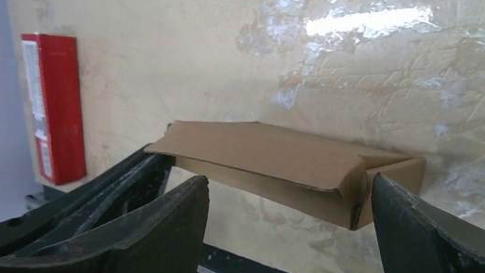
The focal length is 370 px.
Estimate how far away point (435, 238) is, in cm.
8.4
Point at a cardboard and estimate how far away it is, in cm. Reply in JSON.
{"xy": [318, 175], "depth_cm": 15.8}
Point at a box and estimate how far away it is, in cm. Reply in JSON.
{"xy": [49, 55], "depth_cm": 42.7}
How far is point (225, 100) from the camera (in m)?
0.307
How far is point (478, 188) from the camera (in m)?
0.199
